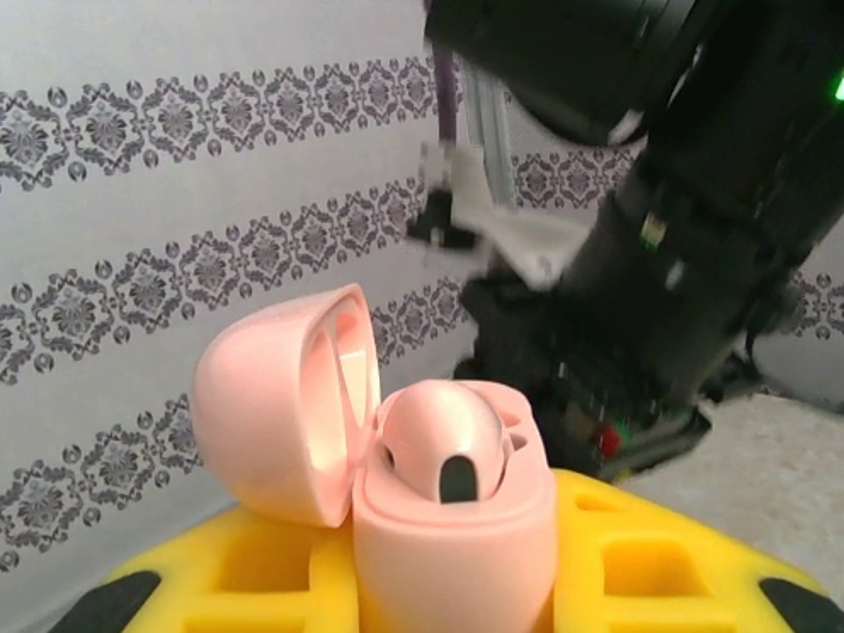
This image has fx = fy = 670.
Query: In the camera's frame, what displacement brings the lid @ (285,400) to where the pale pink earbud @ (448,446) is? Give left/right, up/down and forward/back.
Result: 1.6 cm to the right, then 0.5 cm down, then 0.1 cm forward
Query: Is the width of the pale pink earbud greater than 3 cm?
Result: nope
